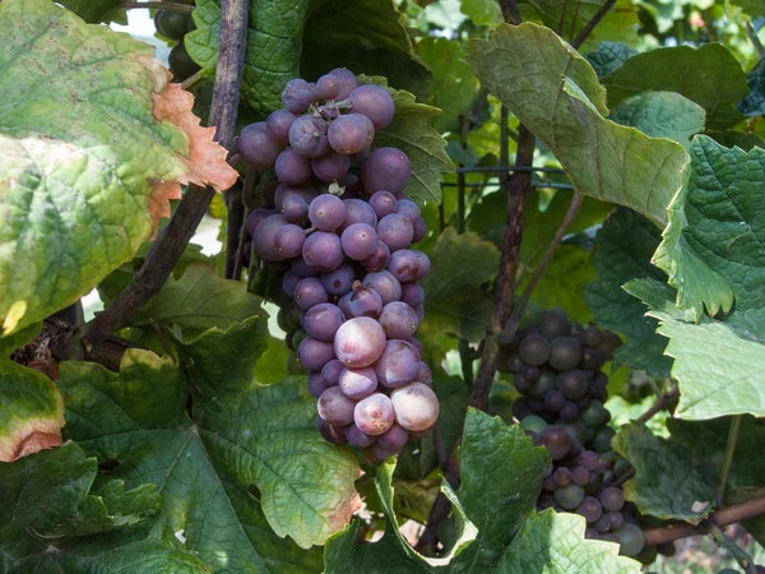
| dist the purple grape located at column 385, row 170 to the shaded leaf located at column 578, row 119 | 8.8 cm |
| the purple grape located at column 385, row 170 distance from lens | 51.2 cm |
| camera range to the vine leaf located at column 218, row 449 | 54.2 cm |
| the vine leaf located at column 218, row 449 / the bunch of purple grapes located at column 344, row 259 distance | 10.4 cm |
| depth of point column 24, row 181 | 41.8 cm |
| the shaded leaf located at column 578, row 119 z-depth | 53.9 cm |
